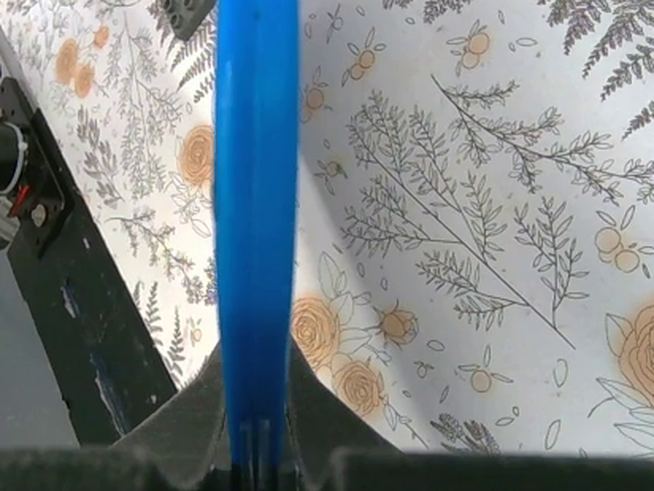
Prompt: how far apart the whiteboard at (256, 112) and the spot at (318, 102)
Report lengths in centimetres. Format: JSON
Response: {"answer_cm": 28.7}

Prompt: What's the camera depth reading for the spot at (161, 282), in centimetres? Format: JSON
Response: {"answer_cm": 41.5}

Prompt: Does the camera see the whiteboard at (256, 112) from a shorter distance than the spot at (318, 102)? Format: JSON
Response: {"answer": true}

